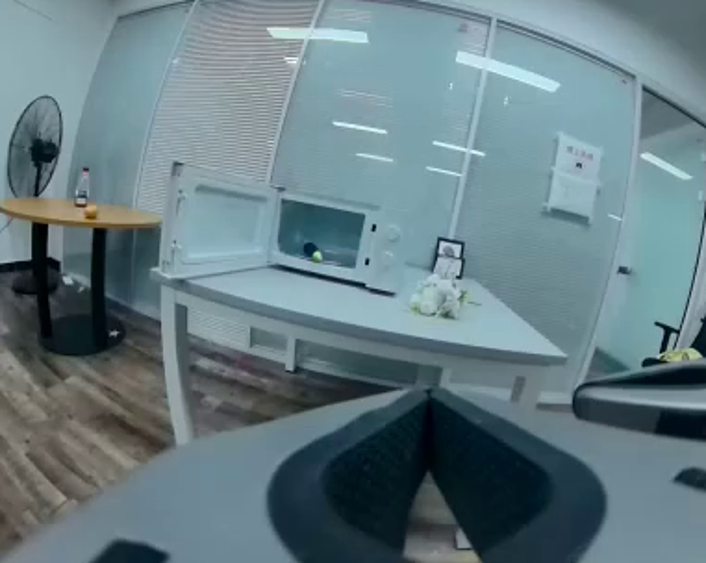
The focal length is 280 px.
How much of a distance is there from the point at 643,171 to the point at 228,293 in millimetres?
2373

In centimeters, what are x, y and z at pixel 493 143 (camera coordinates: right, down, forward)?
(74.6, -76.5, 128.5)

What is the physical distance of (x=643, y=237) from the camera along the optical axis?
1234 mm

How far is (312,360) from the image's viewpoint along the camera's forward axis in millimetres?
1673

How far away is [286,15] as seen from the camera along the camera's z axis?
1.38 m

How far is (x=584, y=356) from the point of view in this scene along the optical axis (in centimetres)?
139.0

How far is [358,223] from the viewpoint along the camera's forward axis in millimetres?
889

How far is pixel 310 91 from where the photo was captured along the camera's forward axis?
143.7 centimetres

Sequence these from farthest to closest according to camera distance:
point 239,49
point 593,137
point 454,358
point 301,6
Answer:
point 239,49
point 301,6
point 593,137
point 454,358

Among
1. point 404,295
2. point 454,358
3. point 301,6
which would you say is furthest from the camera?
point 301,6

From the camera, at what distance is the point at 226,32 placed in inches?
58.06

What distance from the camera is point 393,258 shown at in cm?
77.9

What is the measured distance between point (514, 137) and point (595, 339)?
1.38 metres

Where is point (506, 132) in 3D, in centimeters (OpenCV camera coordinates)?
(82.1, -83.6, 125.6)

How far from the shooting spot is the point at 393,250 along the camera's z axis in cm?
78.0

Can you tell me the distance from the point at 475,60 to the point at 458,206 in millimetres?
892

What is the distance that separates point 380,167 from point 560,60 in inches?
52.77

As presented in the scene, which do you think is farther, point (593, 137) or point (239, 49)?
point (239, 49)

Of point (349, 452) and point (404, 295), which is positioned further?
point (404, 295)

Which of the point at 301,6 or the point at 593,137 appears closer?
the point at 593,137

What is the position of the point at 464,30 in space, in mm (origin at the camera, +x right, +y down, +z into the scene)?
(570, -1486, 1181)

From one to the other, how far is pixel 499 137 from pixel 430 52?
2.127 ft

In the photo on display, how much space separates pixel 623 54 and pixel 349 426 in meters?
2.49
